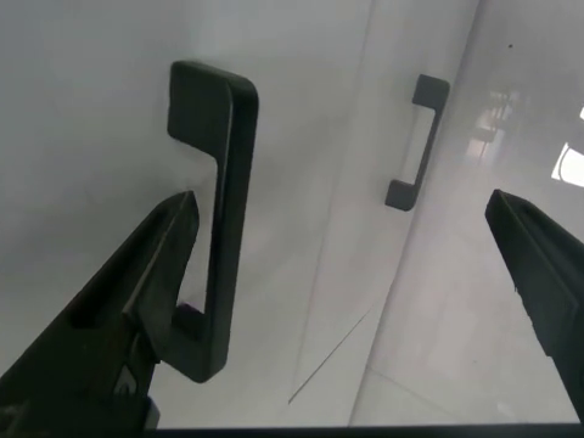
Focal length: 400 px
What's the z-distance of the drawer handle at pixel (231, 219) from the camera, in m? 0.130 meters.
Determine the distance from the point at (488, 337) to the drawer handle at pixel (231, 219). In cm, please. 51.3 centimeters.
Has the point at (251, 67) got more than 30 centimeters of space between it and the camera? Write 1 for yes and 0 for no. 0
